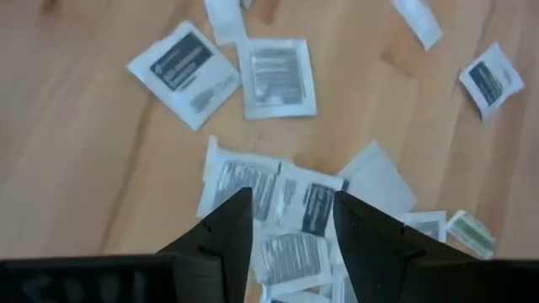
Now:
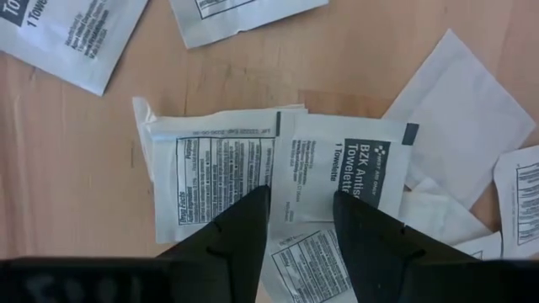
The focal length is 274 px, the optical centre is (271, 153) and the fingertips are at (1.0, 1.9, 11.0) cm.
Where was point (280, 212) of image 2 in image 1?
[273, 219]
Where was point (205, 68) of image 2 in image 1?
[250, 131]
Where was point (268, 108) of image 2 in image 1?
[276, 159]
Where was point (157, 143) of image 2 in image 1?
[214, 160]
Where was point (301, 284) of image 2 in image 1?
[273, 264]
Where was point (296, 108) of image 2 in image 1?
[290, 162]
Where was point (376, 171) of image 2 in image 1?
[326, 204]
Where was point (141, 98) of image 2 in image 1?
[214, 136]
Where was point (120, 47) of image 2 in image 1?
[211, 111]
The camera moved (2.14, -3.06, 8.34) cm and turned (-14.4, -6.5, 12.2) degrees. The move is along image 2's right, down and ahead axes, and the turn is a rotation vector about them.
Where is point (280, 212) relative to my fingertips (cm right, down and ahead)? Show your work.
Same point in image 1: (273, 219)
Lens distortion: small
Without the rotation = (273, 219) rotated by (14.4, 6.5, -12.2) degrees = (310, 144)
Shift in y = 144 − 212 = -68 px
Pixels from centre = 144 − 153 = -9 px
Depth = (focal length × move down − pixels from centre × move ahead) / shift = (274 × (-3.06) − (-9) × 8.34) / (-68) = (-838.44 − (-75.06)) / (-68) = -763.38 / (-68) = 11.2 cm
Right of the camera = (x − centre x) × depth / focal length = (280 − 271) × 11.2 / 274 = 0.4 cm
Down from the camera = (y − centre y) × depth / focal length = (212 − 153) × 11.2 / 274 = 2.4 cm
From the fingertips = (right, down, depth) − fingertips = (0.4, 2.4, 11.2) − (1.0, 1.9, 11.0) = (-0.6, 0.5, 0.2) cm
Between the fingers? yes
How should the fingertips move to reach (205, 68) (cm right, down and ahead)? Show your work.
Same point in image 1: (250, 131)
Lens distortion: small
Without the rotation = (250, 131) rotated by (14.4, 6.5, -12.2) degrees = (269, 61)
Shift in x = 269 − 205 = 64 px
Pixels from centre = 269 − 271 = -2 px
Depth = (focal length × move right − pixels from centre × move ahead) / shift = (274 × 2.14 − (-2) × 8.34) / 64 = (586.36 − (-16.68)) / 64 = 603.04 / 64 = 9.4 cm
Right of the camera = (x − centre x) × depth / focal length = (205 − 271) × 9.4 / 274 = -2.3 cm
Down from the camera = (y − centre y) × depth / focal length = (68 − 153) × 9.4 / 274 = -2.9 cm
From the fingertips = (right, down, depth) − fingertips = (-2.3, -2.9, 9.4) − (1.0, 1.9, 11.0) = (-3.3, -4.8, -1.6) cm
Between the fingers? no
